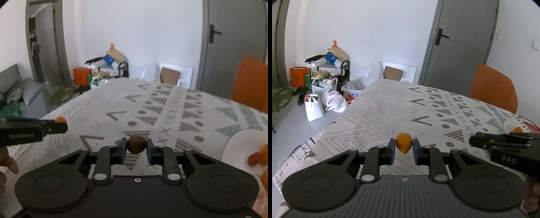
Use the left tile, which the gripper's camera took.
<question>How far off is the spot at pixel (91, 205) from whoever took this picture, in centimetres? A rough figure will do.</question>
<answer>Approx. 4 centimetres</answer>
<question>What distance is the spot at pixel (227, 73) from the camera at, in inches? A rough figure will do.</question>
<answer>Approx. 46 inches</answer>
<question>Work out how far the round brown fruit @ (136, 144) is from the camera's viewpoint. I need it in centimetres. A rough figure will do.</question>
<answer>Approx. 12 centimetres</answer>
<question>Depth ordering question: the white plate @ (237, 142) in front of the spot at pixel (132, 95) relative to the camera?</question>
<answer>Yes</answer>
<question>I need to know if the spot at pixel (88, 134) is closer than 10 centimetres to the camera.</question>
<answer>No</answer>
